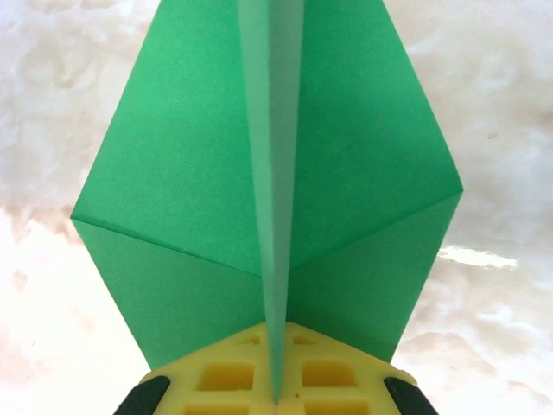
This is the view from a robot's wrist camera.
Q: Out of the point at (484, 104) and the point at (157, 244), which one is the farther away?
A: That would be the point at (484, 104).
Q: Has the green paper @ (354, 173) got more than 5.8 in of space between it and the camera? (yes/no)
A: no
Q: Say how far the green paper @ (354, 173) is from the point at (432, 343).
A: Roughly 4.3 in in a straight line.
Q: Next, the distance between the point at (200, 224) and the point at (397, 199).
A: Best guess: 2.0 in.
